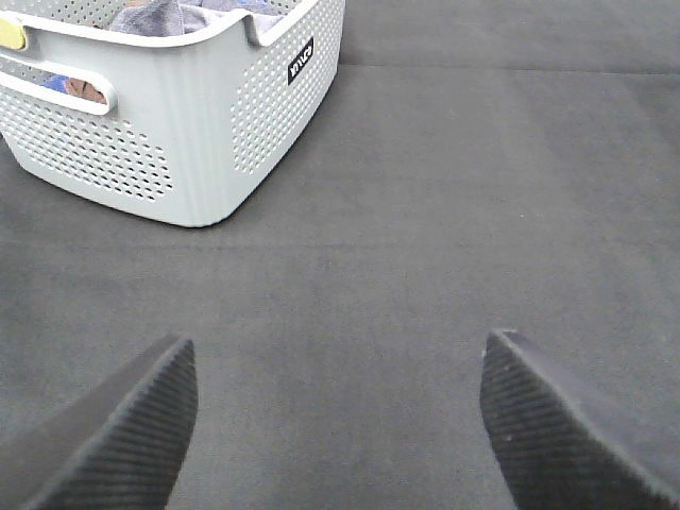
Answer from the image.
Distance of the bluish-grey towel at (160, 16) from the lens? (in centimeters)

51.9

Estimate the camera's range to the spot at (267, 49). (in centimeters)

42.8

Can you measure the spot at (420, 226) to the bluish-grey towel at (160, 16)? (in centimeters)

32.7

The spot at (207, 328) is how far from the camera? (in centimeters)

41.5

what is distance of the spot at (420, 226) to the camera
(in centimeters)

50.8

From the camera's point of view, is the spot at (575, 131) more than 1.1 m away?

No.

